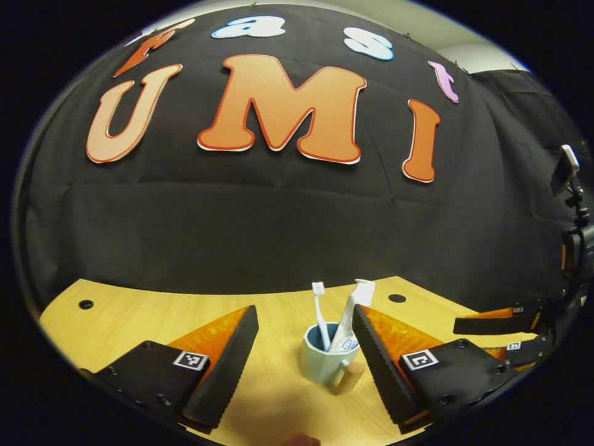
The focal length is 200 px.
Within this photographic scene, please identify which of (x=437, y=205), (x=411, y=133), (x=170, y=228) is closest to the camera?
(x=170, y=228)

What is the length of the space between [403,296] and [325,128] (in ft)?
1.93

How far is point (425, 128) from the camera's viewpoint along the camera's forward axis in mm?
494

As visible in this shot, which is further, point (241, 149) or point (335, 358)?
point (241, 149)

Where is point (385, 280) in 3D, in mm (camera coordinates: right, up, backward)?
(317, -235, -631)

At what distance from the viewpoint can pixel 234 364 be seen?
0.254ft

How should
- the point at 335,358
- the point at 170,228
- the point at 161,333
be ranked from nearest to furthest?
the point at 335,358 → the point at 161,333 → the point at 170,228

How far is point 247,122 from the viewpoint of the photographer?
0.38m

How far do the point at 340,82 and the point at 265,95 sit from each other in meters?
0.21

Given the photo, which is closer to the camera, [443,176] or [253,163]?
[253,163]

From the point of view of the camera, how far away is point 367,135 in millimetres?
459

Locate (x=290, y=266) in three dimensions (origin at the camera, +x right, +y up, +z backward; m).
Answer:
(-0.018, -0.132, -0.523)

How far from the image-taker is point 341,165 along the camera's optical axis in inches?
18.47

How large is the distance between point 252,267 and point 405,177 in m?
0.54

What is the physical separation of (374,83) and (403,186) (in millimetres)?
375

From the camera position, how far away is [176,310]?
37.7cm

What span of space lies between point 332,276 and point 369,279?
156 mm

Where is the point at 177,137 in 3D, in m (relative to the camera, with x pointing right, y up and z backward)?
(-0.269, 0.218, -0.348)

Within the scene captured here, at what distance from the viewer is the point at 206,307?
422mm

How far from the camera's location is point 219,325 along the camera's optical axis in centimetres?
10.5

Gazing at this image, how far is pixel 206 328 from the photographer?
3.89 inches

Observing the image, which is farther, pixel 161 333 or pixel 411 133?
pixel 411 133

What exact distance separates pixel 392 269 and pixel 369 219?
0.27 m
